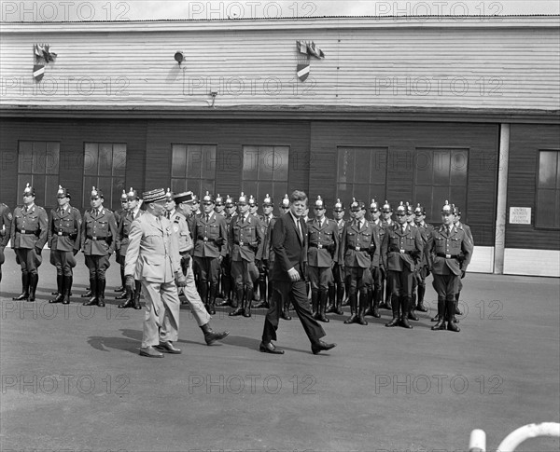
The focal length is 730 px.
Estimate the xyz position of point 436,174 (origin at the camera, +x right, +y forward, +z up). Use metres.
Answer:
(4.71, 22.11, 1.54)

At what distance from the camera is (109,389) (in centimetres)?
698

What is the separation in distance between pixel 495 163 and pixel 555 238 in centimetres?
277

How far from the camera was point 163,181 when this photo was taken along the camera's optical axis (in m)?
24.2

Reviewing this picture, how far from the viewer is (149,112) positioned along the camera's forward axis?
2419cm

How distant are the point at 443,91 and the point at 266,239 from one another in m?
11.5

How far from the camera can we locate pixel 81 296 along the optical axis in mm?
14148

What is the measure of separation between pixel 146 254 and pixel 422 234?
576 centimetres

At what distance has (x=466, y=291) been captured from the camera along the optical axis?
56.2 feet

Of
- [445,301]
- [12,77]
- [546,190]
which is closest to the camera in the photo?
[445,301]

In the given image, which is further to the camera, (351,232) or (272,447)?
(351,232)

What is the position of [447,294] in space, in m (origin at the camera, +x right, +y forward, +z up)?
(2.64, 11.58, -1.09)

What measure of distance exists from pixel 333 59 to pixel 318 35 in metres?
0.93

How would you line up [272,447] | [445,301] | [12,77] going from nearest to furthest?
[272,447], [445,301], [12,77]

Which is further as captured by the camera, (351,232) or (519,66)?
(519,66)

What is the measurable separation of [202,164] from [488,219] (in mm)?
9150

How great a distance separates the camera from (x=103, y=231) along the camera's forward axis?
13.2 metres

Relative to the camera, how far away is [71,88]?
84.7ft

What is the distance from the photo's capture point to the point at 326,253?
1261cm

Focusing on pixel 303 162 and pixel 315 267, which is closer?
pixel 315 267

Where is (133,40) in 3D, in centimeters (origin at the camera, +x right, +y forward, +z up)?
(-505, 2525, 638)

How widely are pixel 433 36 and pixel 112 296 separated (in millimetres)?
13653

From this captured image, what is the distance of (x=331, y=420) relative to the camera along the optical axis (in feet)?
20.1
